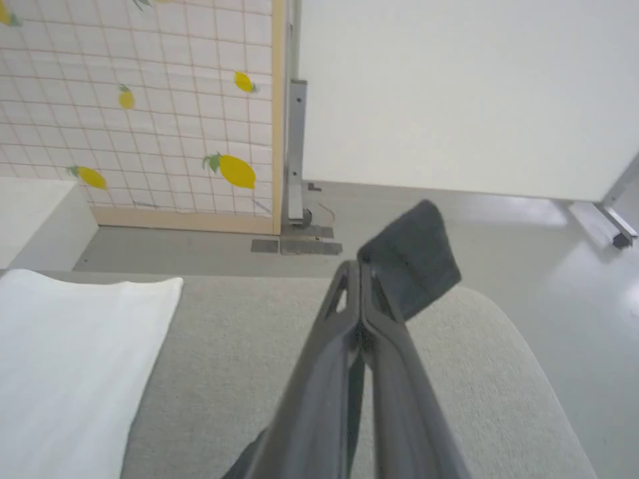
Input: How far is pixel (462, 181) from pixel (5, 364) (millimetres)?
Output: roughly 1086 millimetres
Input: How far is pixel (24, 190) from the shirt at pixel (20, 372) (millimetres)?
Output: roughly 693 millimetres
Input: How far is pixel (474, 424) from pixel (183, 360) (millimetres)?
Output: roughly 266 millimetres
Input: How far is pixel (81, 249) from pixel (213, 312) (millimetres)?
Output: roughly 688 millimetres
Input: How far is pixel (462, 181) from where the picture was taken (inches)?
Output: About 40.6 inches from the camera.
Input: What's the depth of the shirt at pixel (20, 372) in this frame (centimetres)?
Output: Somewhere near 27.9 centimetres.
